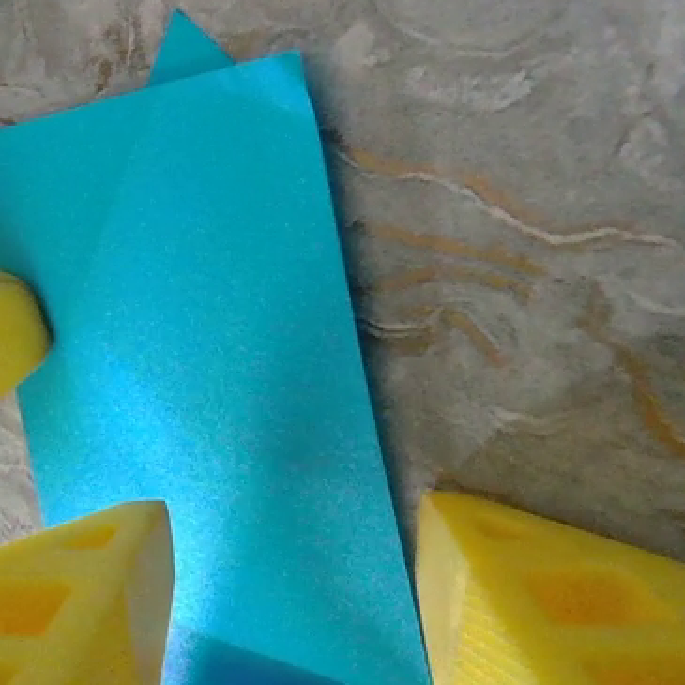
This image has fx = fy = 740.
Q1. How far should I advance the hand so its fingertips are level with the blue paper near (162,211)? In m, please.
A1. 0.028 m.

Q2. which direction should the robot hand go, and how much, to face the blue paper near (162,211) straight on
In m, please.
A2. 0.019 m to the left, 0.033 m up.

